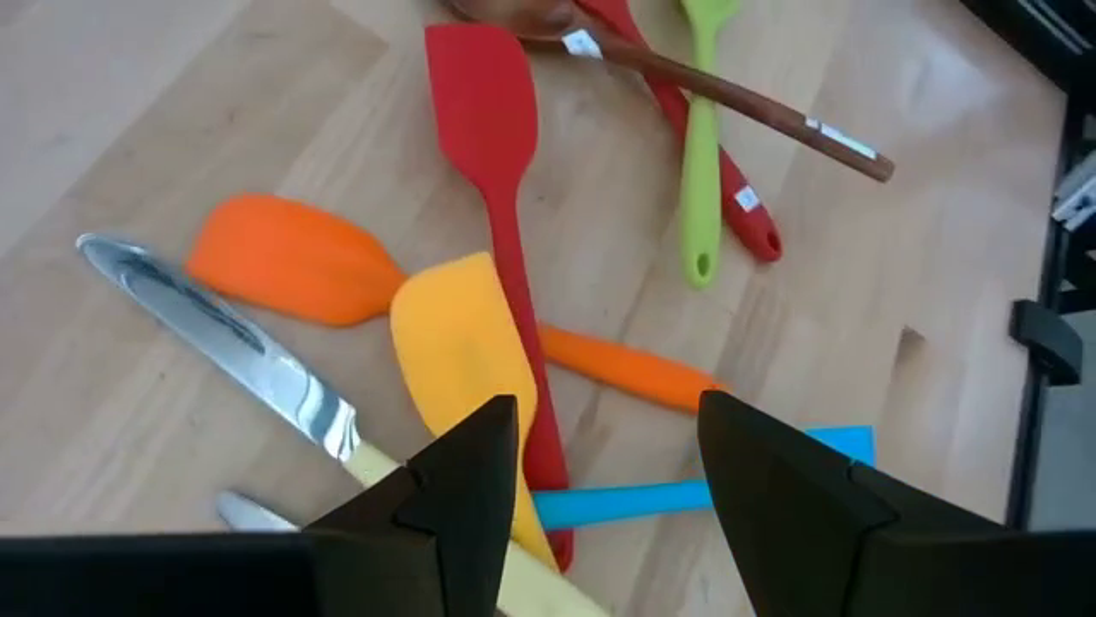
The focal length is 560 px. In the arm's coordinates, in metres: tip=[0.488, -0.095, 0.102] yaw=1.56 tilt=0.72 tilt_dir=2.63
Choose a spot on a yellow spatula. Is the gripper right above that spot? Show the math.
Yellow spatula: at (458, 371)
Where the gripper would land: (476, 436)
Error right in the image ~ -0.015 m
Error up in the image ~ 0.017 m
Image right, in the arm's axes = (cos(yaw), sin(yaw)) = (cos(1.56), sin(1.56)) = (0.011, 1.000)
Image up, in the arm's axes = (-sin(yaw), cos(yaw)) = (-1.000, 0.011)
Move = error right * image right + error up * image up = -0.015 * (0.011, 1.000) + 0.017 * (-1.000, 0.011) = (-0.017, -0.015) m
Target = tip + move = (0.488, -0.095) + (-0.017, -0.015) = (0.471, -0.110) m
Distance to move = sqrt((-0.017)**2 + (-0.015)**2) = 0.023 m
Lined up (within 0.02 m)? 0.023 >= 0.02, so no
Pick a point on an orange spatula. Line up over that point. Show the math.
Orange spatula: at (309, 273)
Where the gripper would land: (476, 436)
Error right in the image ~ -0.061 m
Error up in the image ~ 0.051 m
Image right, in the arm's axes = (cos(yaw), sin(yaw)) = (cos(1.56), sin(1.56)) = (0.011, 1.000)
Image up, in the arm's axes = (-sin(yaw), cos(yaw)) = (-1.000, 0.011)
Move = error right * image right + error up * image up = -0.061 * (0.011, 1.000) + 0.051 * (-1.000, 0.011) = (-0.052, -0.060) m
Target = tip + move = (0.488, -0.095) + (-0.052, -0.060) = (0.436, -0.155) m
Distance to move = sqrt((-0.052)**2 + (-0.060)**2) = 0.079 m
Lined up to begin with (within 0.02 m)? 0.079 >= 0.02, so no
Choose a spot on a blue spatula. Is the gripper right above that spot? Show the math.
Blue spatula: at (687, 489)
Where the gripper would land: (476, 436)
Error right in the image ~ 0.071 m
Error up in the image ~ -0.018 m
Image right, in the arm's axes = (cos(yaw), sin(yaw)) = (cos(1.56), sin(1.56)) = (0.011, 1.000)
Image up, in the arm's axes = (-sin(yaw), cos(yaw)) = (-1.000, 0.011)
Move = error right * image right + error up * image up = 0.071 * (0.011, 1.000) + (-0.018) * (-1.000, 0.011) = (0.019, 0.071) m
Target = tip + move = (0.488, -0.095) + (0.019, 0.071) = (0.507, -0.024) m
Distance to move = sqrt(0.019**2 + 0.071**2) = 0.073 m
Lined up (within 0.02 m)? 0.073 >= 0.02, so no
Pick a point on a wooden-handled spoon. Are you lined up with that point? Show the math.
Wooden-handled spoon: at (737, 103)
Where the gripper would land: (476, 436)
Error right in the image ~ 0.102 m
Error up in the image ~ 0.141 m
Image right, in the arm's axes = (cos(yaw), sin(yaw)) = (cos(1.56), sin(1.56)) = (0.011, 1.000)
Image up, in the arm's axes = (-sin(yaw), cos(yaw)) = (-1.000, 0.011)
Move = error right * image right + error up * image up = 0.102 * (0.011, 1.000) + 0.141 * (-1.000, 0.011) = (-0.140, 0.104) m
Target = tip + move = (0.488, -0.095) + (-0.140, 0.104) = (0.348, 0.009) m
Distance to move = sqrt((-0.140)**2 + 0.104**2) = 0.174 m
Lined up (within 0.02 m)? 0.174 >= 0.02, so no
